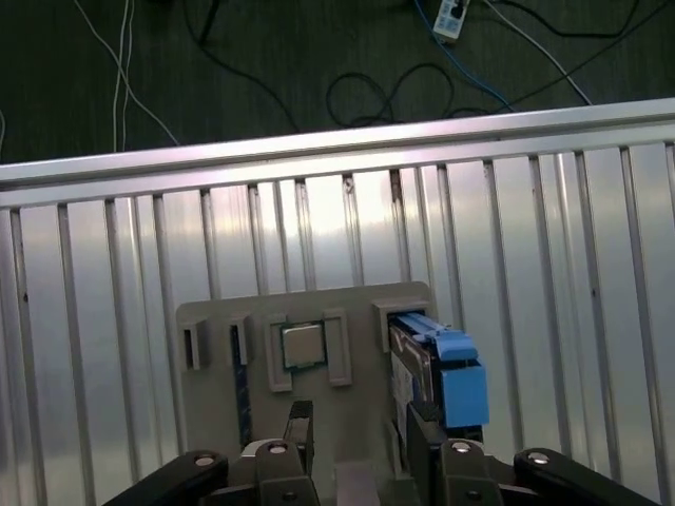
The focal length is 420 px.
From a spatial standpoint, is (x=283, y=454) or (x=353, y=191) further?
(x=353, y=191)

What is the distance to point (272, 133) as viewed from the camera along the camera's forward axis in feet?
3.931

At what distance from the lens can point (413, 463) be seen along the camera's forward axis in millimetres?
134

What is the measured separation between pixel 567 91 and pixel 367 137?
3.776ft

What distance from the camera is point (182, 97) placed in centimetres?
119.5

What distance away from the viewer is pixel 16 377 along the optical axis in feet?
1.126

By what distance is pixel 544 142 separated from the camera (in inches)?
13.90

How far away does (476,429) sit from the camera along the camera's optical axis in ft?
0.635

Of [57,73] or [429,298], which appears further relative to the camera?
[57,73]

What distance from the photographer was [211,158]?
348 millimetres

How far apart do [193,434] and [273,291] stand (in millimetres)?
132

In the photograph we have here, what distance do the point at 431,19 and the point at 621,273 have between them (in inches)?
43.61

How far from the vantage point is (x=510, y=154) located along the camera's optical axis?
0.354 m

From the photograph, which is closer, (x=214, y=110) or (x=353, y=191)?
(x=353, y=191)

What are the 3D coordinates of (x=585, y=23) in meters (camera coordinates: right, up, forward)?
(0.741, 0.692, 1.223)

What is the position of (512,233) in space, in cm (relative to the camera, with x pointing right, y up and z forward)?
(15.0, 2.1, 35.3)

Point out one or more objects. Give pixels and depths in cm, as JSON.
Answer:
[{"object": "floor", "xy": [369, 95], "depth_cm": 120.2}, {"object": "small square processor chip", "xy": [303, 344], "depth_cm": 32.9}, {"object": "disk", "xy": [435, 359], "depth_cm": 19.2}]

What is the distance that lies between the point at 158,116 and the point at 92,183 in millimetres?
965
